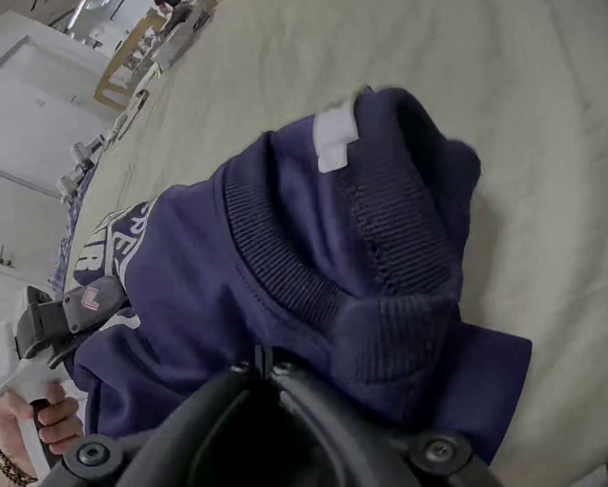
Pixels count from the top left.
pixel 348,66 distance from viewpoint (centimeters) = 15.1
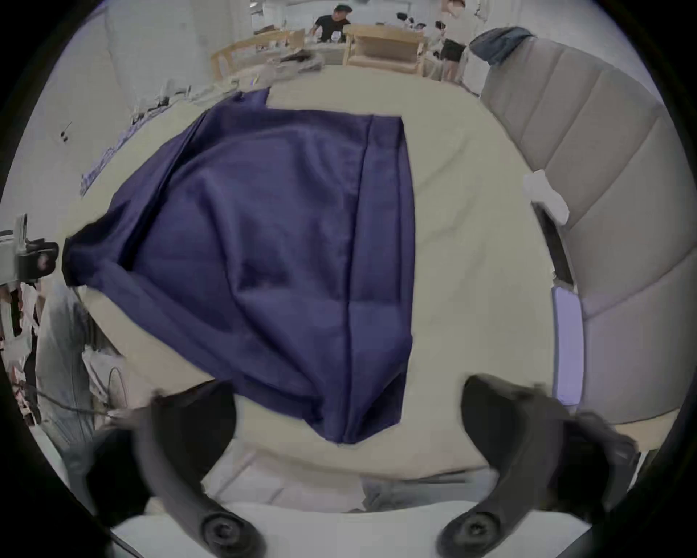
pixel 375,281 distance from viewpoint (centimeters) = 18.9
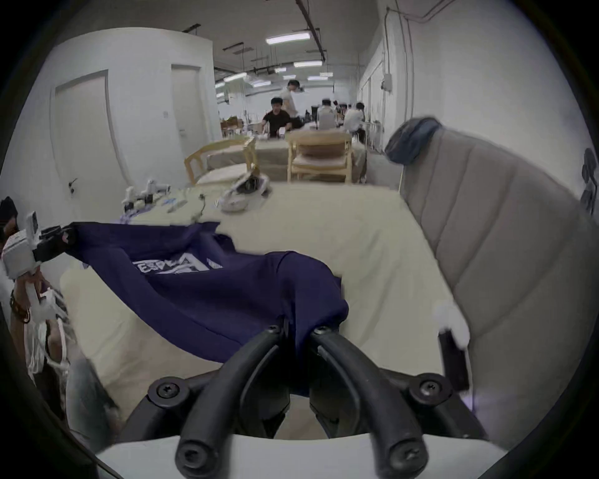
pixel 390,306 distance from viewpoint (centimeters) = 35.1
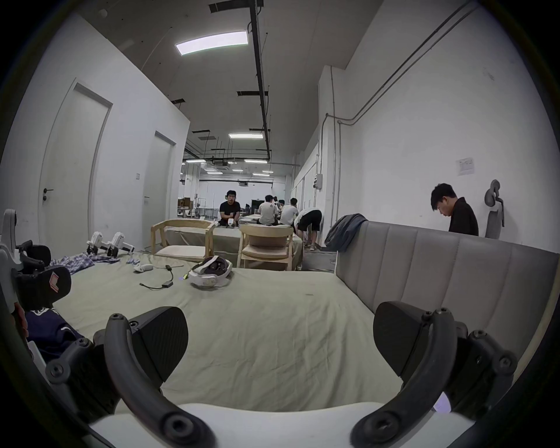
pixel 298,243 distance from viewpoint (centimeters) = 211.8
